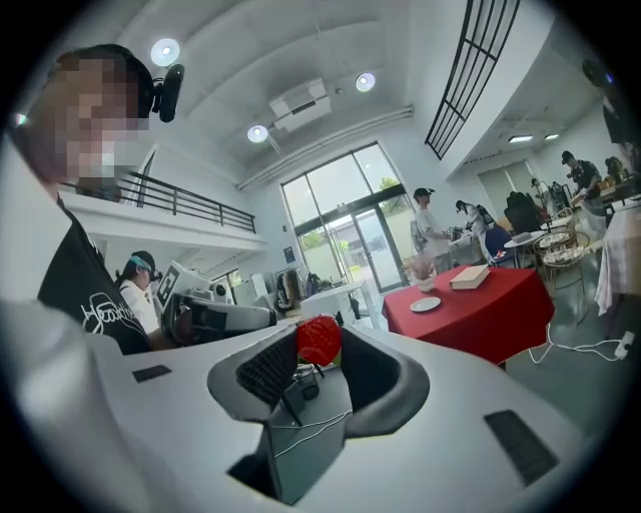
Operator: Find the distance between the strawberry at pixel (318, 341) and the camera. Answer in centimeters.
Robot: 9.6 cm.
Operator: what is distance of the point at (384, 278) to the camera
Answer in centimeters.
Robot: 393.9 cm.
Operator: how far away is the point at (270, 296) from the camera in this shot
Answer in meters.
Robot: 4.079 m.
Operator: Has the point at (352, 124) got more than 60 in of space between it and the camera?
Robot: Yes.
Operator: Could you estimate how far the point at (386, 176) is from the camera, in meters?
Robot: 4.025 m.
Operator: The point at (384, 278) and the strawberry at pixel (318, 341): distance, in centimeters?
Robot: 429.5 cm.
